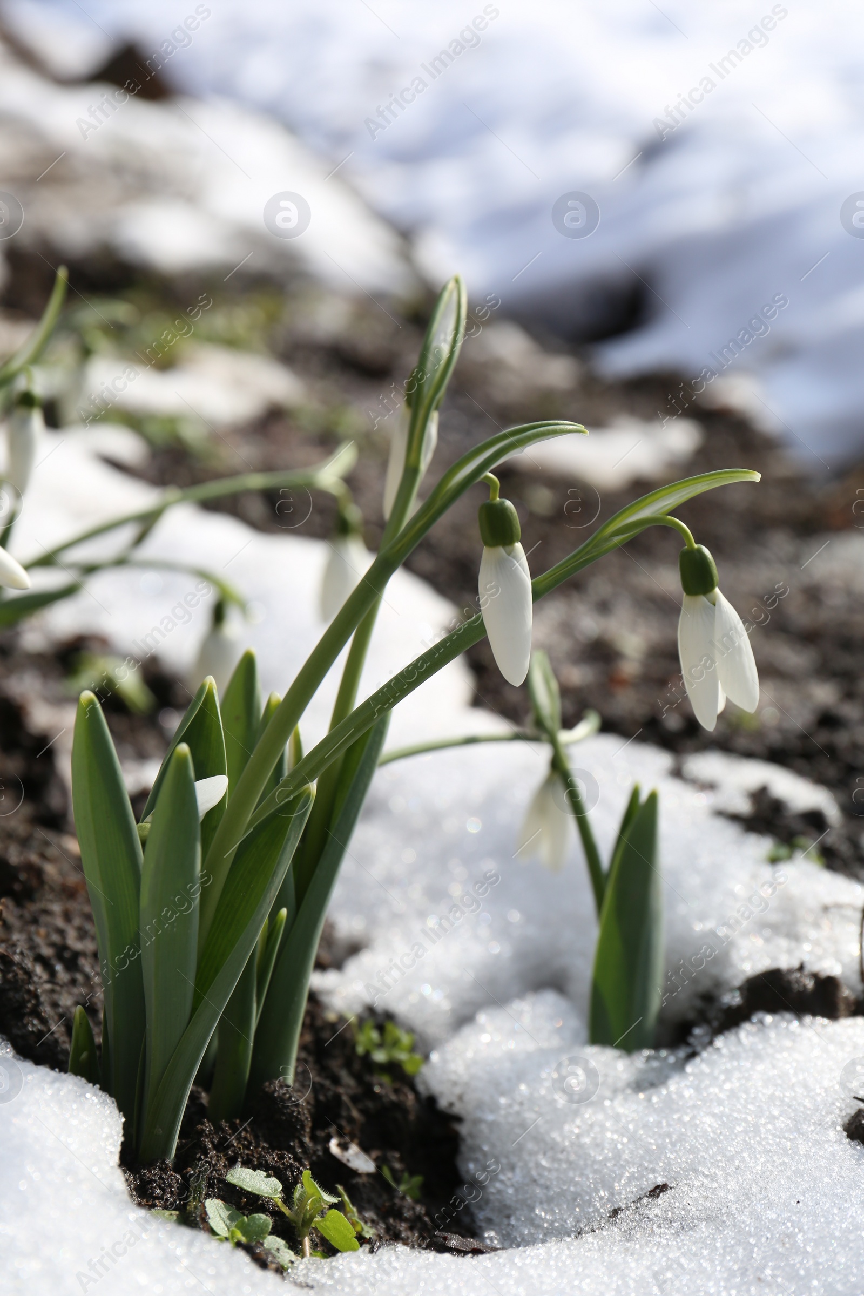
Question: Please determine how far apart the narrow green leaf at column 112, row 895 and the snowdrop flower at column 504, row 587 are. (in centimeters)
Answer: 6.7 cm

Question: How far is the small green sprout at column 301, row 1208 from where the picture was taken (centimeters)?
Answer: 19.0 cm

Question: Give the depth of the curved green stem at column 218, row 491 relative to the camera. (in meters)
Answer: 0.268 m

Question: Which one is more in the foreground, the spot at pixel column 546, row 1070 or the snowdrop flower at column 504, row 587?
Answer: The snowdrop flower at column 504, row 587

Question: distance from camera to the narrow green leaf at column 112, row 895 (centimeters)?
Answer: 18.7 cm

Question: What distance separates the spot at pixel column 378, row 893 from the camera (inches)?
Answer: 11.6 in

